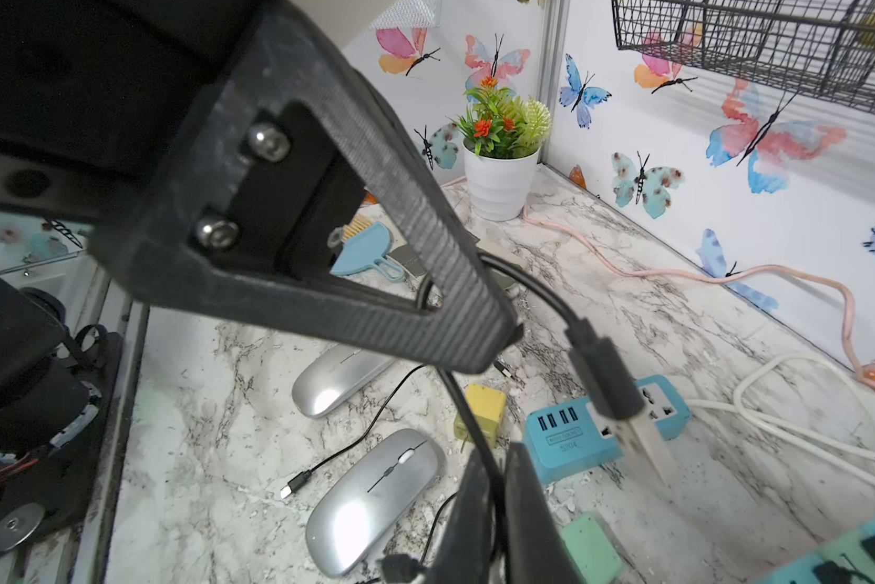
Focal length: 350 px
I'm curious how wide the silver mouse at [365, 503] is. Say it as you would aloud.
fifty-six millimetres

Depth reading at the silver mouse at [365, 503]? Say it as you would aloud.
two hundred seventy-eight millimetres

